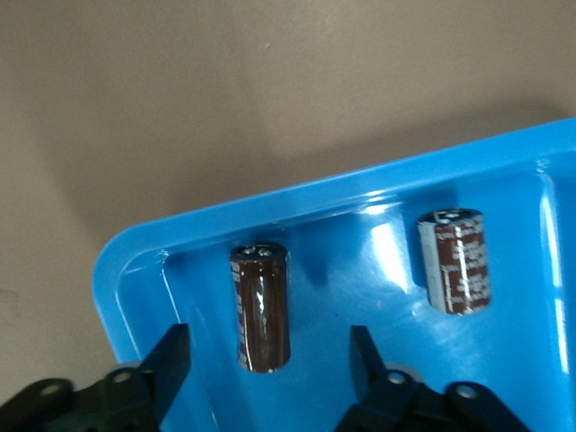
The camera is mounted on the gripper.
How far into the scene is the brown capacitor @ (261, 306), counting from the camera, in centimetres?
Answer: around 16.7 centimetres
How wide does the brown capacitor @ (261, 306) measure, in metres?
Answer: around 0.025 metres
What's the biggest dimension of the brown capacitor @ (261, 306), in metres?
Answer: around 0.065 metres
